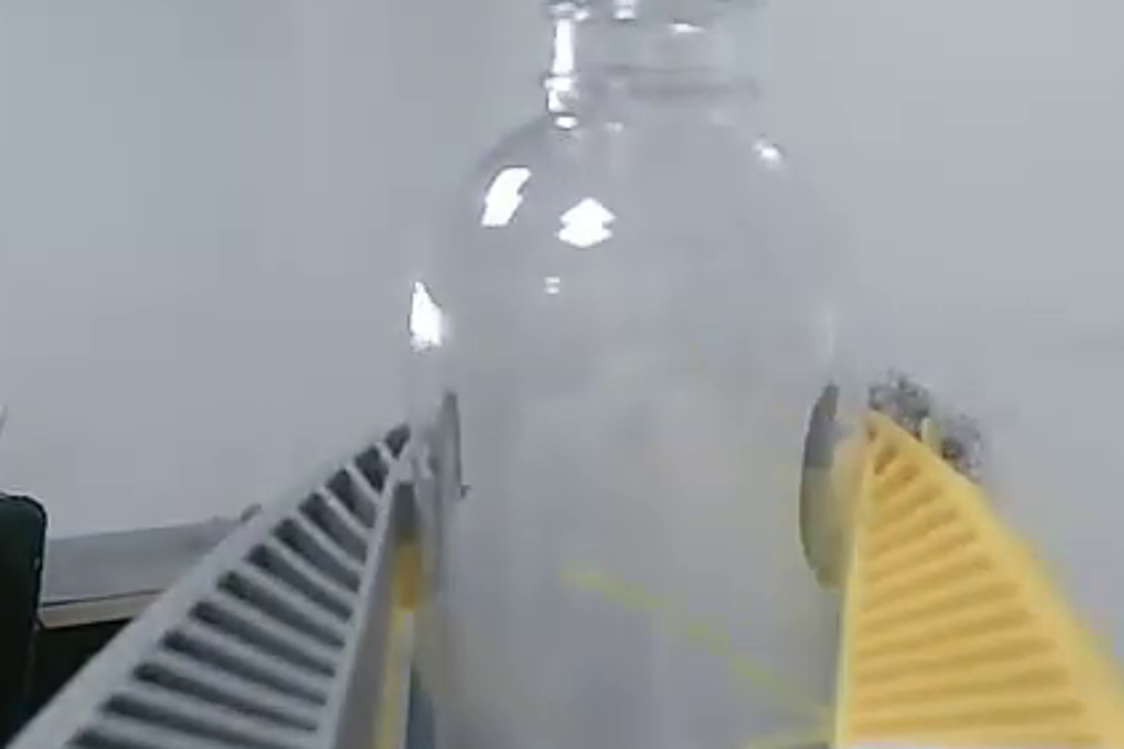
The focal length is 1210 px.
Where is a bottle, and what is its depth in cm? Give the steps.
Location: (624, 310)
Opposite edges: (415, 411), (833, 404)
Apparent size = √((833 - 415)² + (411 - 404)²) = 418 px
Actual size ≈ 4.6 cm
Depth = focal length · actual size / apparent size = 1210 · 4.6 / 418 = 13.3 cm
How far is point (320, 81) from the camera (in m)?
2.132
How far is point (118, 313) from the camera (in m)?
2.096
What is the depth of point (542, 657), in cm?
13.0
